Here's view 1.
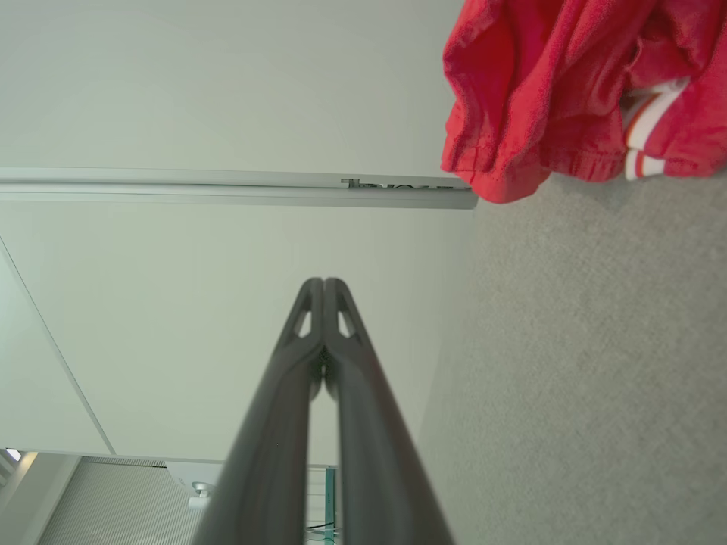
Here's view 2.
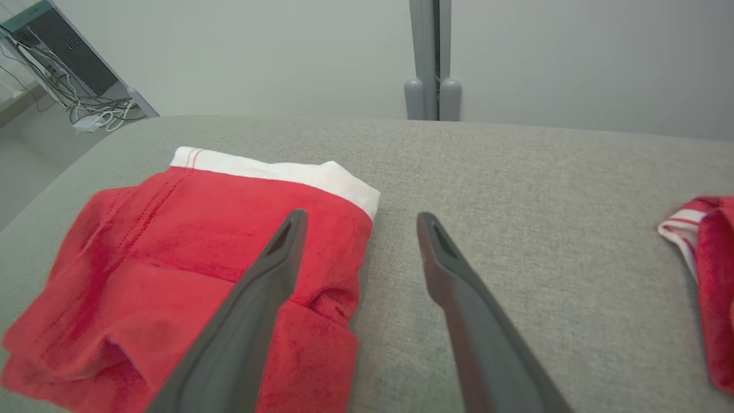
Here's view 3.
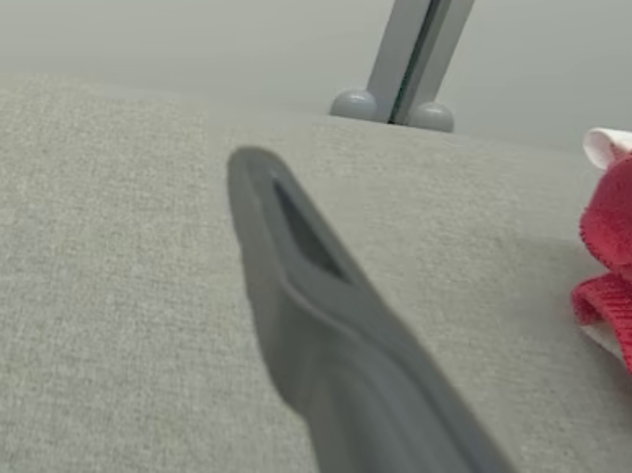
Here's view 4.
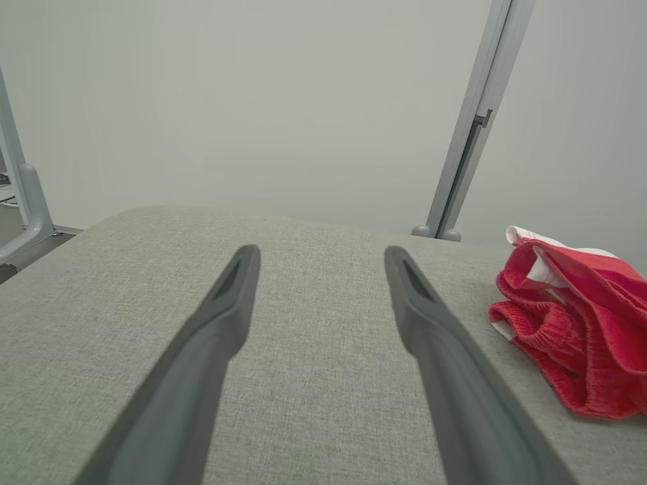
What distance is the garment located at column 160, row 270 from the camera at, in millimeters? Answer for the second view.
140 mm
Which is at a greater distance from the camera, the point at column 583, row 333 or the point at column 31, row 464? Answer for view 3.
the point at column 583, row 333
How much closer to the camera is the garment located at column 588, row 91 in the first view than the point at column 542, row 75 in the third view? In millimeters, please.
651 mm
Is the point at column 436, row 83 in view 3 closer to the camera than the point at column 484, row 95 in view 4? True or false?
false
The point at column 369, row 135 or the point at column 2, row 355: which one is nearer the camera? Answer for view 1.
the point at column 369, row 135
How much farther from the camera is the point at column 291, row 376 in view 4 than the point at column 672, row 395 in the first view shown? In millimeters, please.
68 mm
